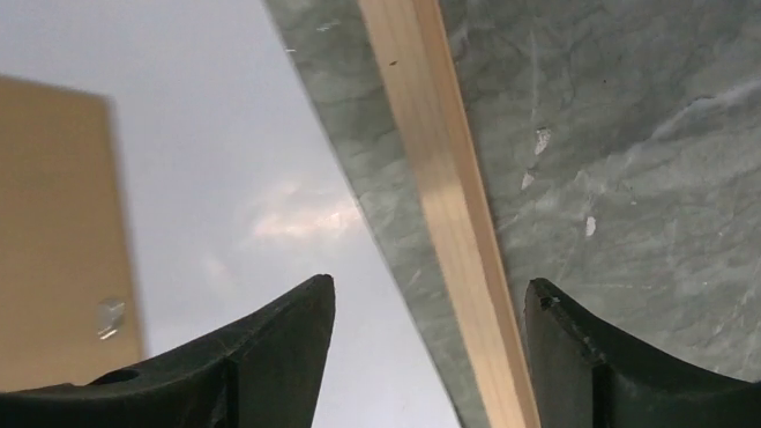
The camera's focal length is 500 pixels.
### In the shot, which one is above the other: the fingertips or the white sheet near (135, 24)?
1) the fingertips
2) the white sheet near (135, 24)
2

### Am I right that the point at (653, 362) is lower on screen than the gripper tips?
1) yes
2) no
1

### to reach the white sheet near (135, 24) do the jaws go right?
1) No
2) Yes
1

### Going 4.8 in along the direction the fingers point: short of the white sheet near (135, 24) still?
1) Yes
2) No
2

